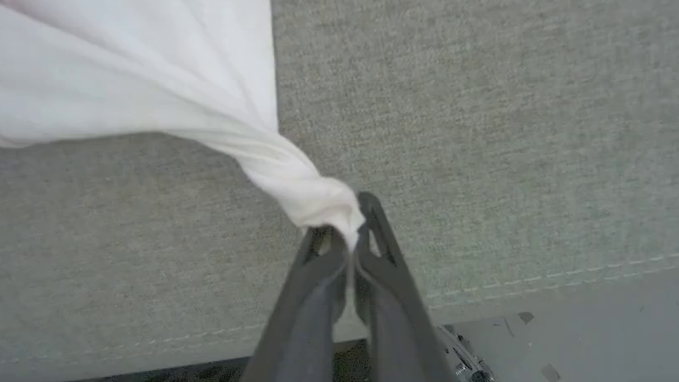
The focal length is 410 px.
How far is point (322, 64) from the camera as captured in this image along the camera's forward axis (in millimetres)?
113

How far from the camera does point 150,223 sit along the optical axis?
12.8 centimetres

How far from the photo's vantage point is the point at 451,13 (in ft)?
0.355

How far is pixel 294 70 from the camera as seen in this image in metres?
0.114

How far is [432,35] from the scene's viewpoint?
0.361 ft

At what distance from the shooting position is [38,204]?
0.122 m

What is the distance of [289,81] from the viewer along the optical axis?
11.4 centimetres

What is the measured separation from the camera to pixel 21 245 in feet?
0.420

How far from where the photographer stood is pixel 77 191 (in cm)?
12.0
